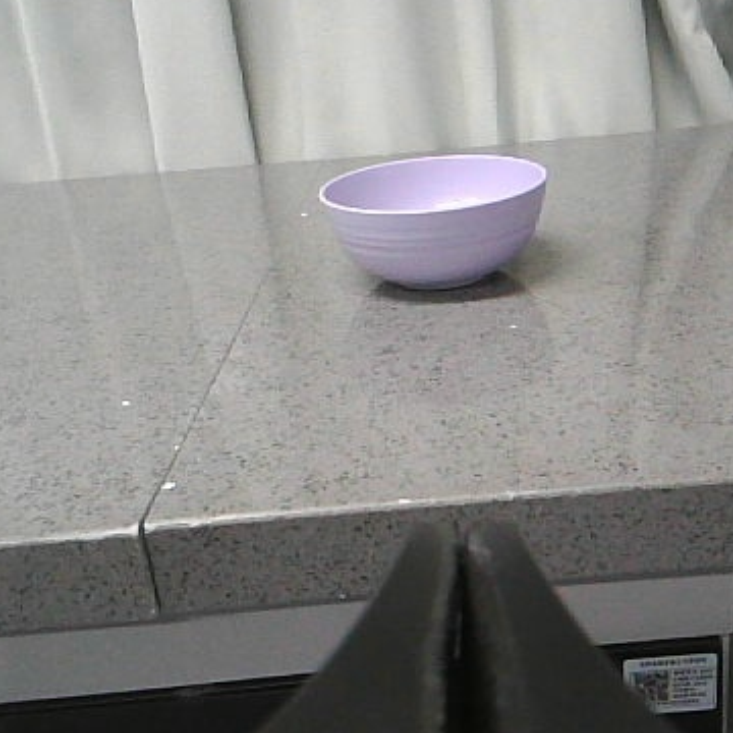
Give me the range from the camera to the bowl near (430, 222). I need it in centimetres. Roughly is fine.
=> 53cm
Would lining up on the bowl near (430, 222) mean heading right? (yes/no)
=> no
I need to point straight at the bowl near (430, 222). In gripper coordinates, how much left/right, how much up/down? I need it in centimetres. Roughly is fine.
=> left 1cm, down 6cm
